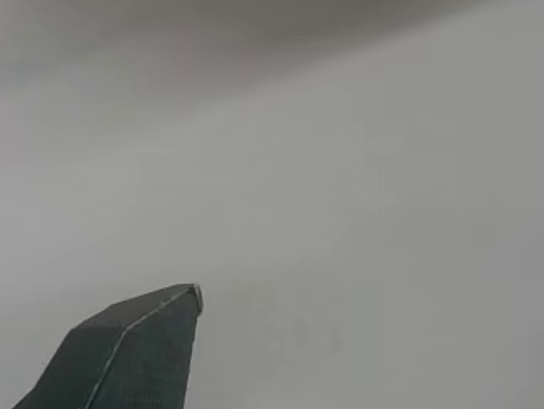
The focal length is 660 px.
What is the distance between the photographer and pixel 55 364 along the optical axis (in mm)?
71

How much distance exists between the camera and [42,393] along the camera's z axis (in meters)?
0.07

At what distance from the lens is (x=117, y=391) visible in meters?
0.07

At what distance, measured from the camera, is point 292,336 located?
0.13 meters

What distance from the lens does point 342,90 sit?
175 mm

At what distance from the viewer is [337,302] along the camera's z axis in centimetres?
13.1

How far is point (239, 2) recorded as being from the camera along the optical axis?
21.0 cm

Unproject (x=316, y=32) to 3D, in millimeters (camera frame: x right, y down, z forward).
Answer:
(13, -49, 193)

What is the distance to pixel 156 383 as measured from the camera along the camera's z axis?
8.1 centimetres

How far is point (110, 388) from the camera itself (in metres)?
0.07

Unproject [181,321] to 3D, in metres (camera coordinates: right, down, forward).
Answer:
(-0.013, 0.016, 0.093)
